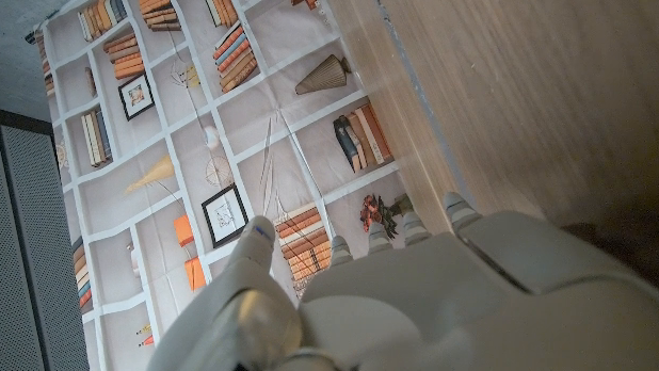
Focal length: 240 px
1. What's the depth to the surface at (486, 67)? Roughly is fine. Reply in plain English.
By my estimate, the surface at (486, 67) is 0.16 metres from the camera.
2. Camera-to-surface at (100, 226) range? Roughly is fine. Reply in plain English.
Relative to the camera, the surface at (100, 226) sits at a depth of 0.61 metres.
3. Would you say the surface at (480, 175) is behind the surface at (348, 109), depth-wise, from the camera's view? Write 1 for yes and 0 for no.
0
